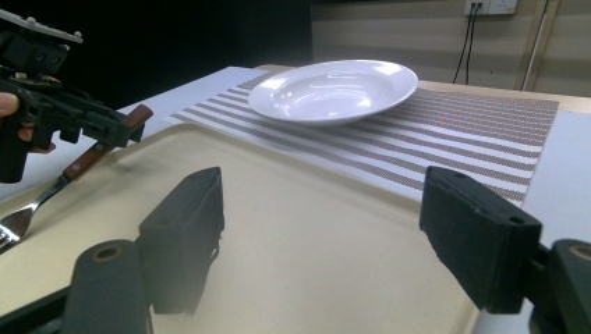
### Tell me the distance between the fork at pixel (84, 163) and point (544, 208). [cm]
38.8

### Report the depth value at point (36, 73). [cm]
28.9

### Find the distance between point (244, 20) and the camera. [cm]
104.7

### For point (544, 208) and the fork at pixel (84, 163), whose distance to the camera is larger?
fork at pixel (84, 163)

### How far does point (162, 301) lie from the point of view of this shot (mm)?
70

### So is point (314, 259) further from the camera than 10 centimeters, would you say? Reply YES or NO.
YES

